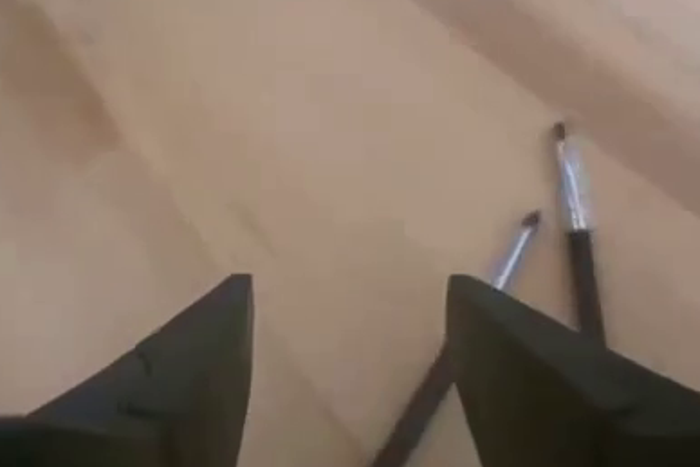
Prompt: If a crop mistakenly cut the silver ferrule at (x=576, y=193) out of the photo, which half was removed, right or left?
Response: right

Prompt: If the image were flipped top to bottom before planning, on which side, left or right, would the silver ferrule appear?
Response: right

